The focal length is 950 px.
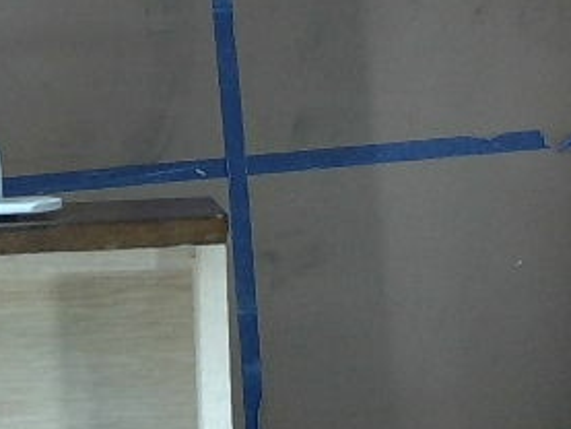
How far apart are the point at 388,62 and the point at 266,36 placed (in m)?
0.062

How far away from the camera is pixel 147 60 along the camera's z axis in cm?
45.7

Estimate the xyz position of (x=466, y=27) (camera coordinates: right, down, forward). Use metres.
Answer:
(0.089, -0.092, 0.475)

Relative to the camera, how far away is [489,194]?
496mm

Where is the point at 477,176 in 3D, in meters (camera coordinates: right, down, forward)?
(0.096, -0.020, 0.493)

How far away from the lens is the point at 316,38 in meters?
0.466

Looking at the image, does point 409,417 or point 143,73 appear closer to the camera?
point 143,73

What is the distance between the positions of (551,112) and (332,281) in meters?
0.138

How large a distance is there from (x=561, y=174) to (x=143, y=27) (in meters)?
0.223

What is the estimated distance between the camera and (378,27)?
469 mm

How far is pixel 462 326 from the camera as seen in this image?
509mm

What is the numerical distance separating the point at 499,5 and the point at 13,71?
0.241 m

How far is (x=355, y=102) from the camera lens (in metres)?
0.476

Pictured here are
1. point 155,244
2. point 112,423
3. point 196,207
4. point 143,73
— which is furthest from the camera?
point 143,73

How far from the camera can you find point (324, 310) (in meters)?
0.497

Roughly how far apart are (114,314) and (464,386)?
22.4 cm

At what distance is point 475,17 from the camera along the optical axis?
1.556ft

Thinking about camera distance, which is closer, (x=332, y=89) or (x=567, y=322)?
(x=332, y=89)

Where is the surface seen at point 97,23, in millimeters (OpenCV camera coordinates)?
(-90, -92, 449)

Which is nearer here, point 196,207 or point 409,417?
point 196,207

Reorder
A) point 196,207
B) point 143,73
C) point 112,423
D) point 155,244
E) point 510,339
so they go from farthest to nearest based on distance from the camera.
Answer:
point 510,339, point 143,73, point 112,423, point 196,207, point 155,244

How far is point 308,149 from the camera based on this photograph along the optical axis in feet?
1.567

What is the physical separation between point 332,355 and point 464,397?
73 mm
